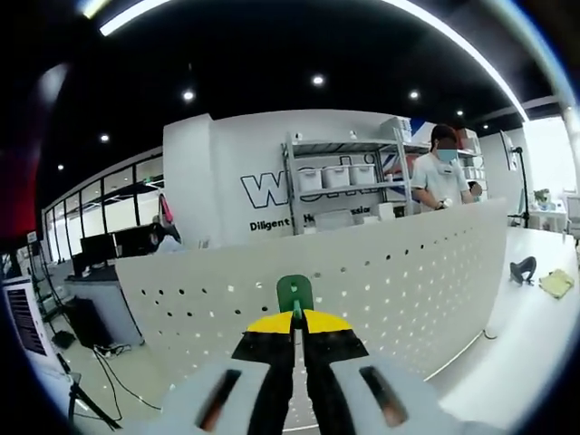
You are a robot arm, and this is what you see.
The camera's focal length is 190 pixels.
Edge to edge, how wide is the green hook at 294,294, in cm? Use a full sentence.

The green hook at 294,294 has a width of 2.3 cm.

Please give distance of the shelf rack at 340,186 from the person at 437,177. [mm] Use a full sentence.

The vector from the shelf rack at 340,186 to the person at 437,177 has a length of 1094 mm.

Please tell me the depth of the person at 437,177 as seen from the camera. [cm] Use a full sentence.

In this image, the depth of the person at 437,177 is roughly 122.5 cm.

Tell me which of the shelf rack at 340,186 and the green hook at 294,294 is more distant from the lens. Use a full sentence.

Of the shelf rack at 340,186 and the green hook at 294,294, the one sitting further away is the shelf rack.

